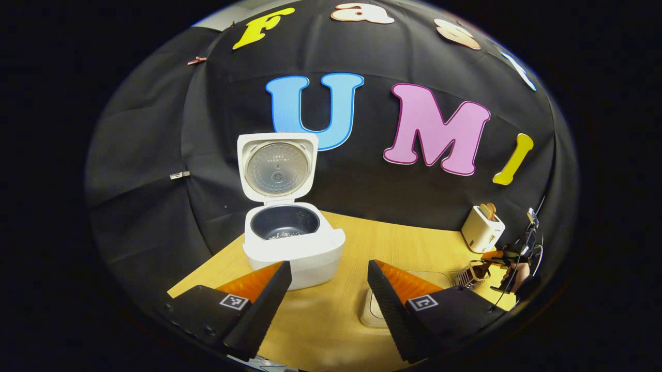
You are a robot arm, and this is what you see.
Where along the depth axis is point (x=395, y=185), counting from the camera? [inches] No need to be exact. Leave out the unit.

23

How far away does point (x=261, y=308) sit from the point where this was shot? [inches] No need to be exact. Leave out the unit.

3

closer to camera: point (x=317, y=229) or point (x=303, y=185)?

point (x=317, y=229)

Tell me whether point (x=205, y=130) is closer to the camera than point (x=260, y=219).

nope

